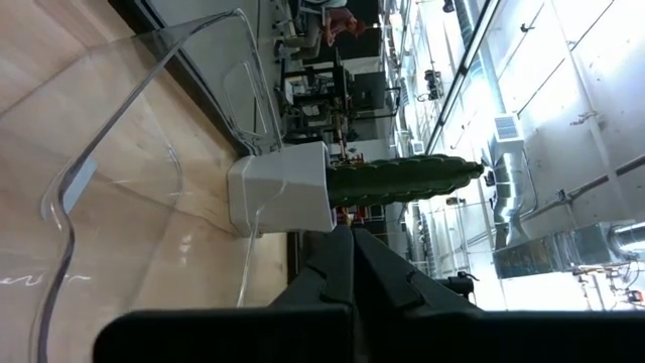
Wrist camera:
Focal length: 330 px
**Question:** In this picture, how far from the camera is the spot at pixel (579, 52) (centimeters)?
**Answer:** 257.1 centimeters

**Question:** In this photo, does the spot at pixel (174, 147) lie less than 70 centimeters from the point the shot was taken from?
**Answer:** yep

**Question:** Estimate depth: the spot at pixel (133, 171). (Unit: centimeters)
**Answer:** 26.7 centimeters

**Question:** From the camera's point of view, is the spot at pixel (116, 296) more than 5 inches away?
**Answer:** yep

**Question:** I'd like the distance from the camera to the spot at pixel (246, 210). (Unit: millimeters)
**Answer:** 461 millimeters

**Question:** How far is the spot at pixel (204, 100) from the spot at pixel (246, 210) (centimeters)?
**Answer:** 16.1 centimeters

